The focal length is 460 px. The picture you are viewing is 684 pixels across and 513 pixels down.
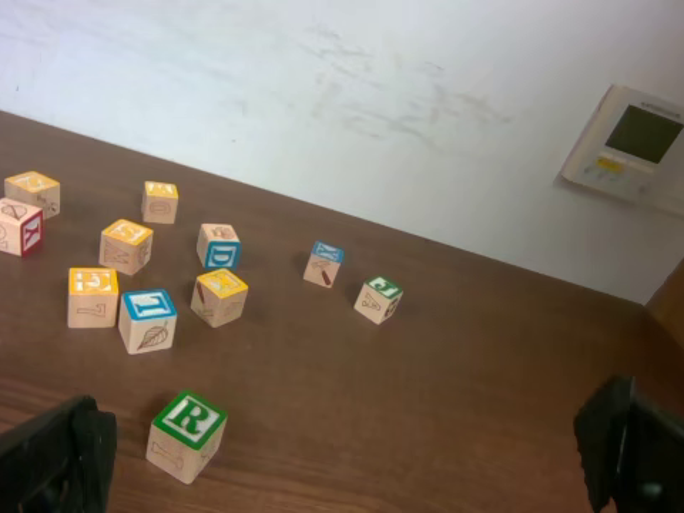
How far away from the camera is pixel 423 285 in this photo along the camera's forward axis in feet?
1.769

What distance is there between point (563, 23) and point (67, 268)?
0.582 m

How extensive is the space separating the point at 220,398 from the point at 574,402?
1.102 ft

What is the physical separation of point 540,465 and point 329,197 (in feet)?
1.316

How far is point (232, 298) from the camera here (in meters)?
0.358

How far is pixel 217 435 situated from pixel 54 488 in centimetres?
19.0

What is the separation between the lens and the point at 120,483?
0.773 feet

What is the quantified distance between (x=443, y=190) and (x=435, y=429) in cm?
36.5

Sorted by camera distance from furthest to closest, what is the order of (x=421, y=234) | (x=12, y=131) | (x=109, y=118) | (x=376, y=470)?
(x=421, y=234), (x=109, y=118), (x=12, y=131), (x=376, y=470)

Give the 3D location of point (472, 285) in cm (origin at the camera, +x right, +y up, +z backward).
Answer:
(16.3, -3.7, -58.3)

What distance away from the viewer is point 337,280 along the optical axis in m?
0.482

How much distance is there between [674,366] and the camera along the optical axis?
0.581 m

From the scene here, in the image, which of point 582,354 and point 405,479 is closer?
point 405,479

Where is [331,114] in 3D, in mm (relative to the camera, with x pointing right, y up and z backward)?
(-13, 177, -576)

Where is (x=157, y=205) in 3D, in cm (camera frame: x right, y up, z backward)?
(-18.1, 5.0, -44.9)

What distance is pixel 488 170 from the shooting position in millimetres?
622

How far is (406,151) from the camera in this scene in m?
0.604

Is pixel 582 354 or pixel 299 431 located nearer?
pixel 299 431

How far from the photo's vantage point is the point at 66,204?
0.432 m

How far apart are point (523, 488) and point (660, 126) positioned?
518mm

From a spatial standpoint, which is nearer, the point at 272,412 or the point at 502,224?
the point at 272,412

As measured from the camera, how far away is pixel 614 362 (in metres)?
0.539

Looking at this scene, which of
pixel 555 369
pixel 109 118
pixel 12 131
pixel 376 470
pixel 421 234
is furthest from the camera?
pixel 421 234
